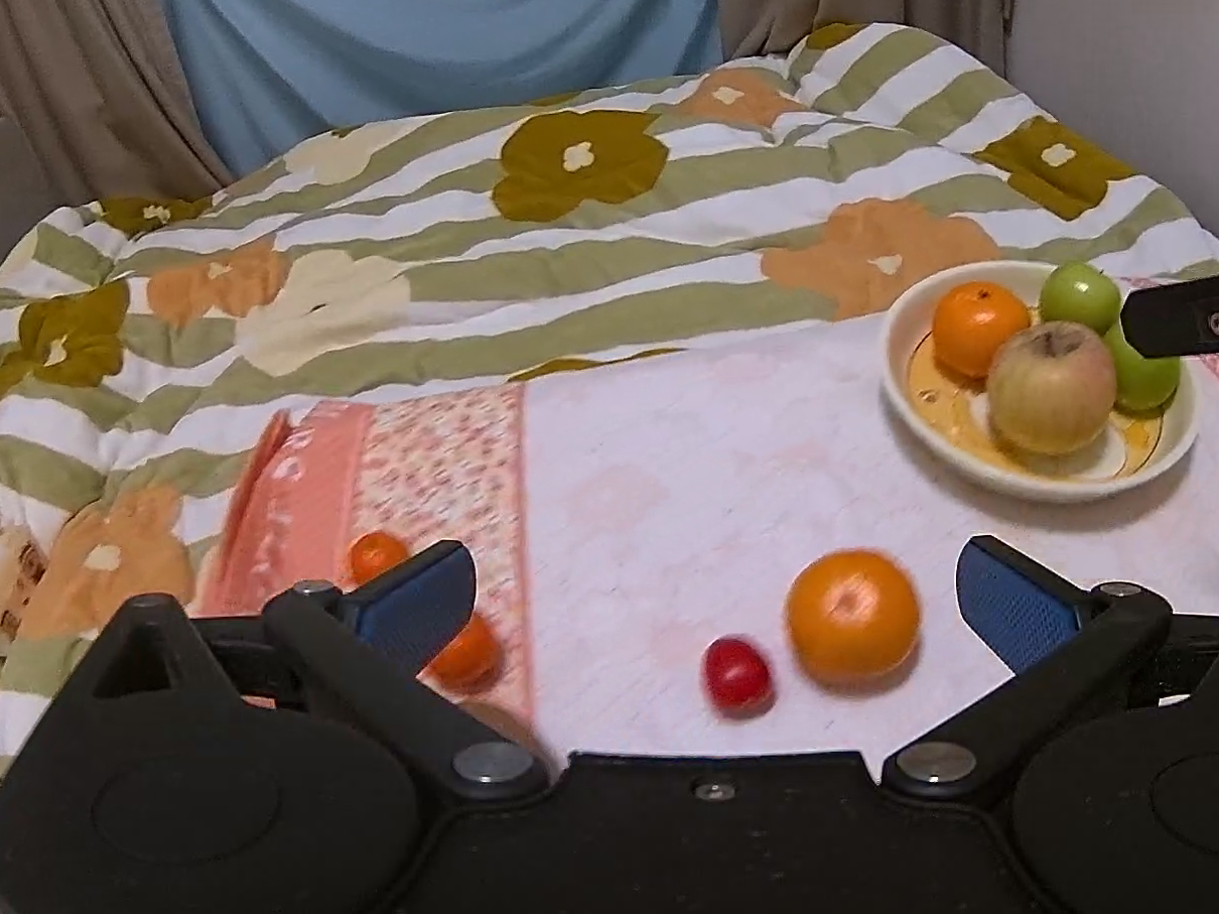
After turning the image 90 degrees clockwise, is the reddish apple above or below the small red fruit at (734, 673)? Below.
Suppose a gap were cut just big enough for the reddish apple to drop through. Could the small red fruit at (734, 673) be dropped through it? Yes.
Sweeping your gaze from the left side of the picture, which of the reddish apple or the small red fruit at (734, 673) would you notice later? The reddish apple.
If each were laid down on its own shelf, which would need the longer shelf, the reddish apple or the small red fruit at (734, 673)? The reddish apple.
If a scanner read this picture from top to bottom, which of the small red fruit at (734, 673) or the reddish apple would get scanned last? The small red fruit.
